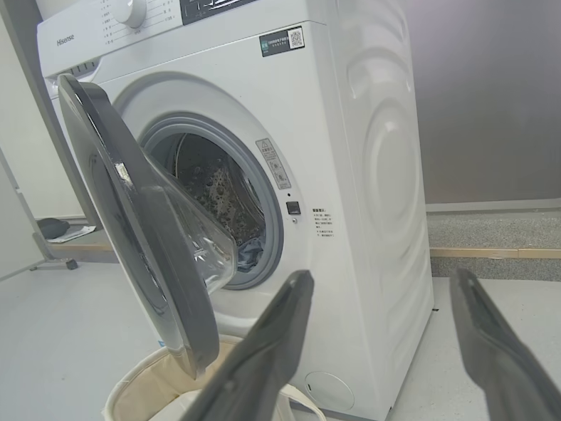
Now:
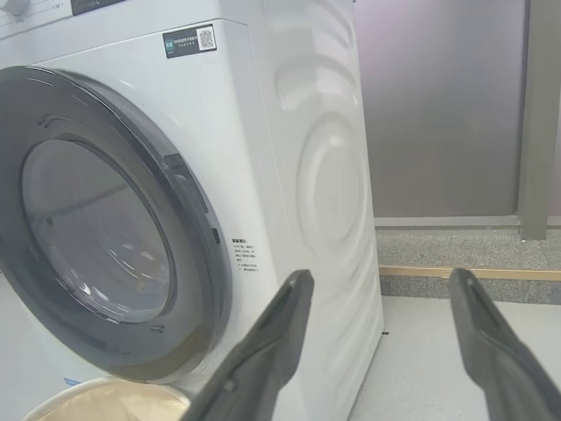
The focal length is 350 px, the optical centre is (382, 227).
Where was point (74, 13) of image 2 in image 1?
[184, 23]
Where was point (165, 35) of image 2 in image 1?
[261, 38]
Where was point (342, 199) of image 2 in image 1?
[398, 178]
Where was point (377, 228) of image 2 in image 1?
[427, 211]
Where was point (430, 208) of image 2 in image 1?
[476, 193]
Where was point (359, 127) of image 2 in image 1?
[412, 114]
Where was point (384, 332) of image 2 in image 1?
[434, 308]
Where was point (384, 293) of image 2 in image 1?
[433, 273]
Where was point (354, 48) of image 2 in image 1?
[406, 40]
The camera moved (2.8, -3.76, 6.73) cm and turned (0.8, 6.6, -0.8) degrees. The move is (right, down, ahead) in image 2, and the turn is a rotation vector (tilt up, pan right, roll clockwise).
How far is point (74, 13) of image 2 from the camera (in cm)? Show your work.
Match in image 1: (184, 23)
Lens distortion: too large to triangulate
Depth ≈ 39.7 cm
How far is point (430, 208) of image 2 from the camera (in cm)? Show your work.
Match in image 1: (476, 193)
Lens distortion: small
With the camera's turn undone = (476, 193) rotated by (-0.8, -6.6, 0.8) degrees = (434, 200)
Parallax in y = 200 - 208 = -8 px, too small to triangulate
Depth ≈ 136.4 cm
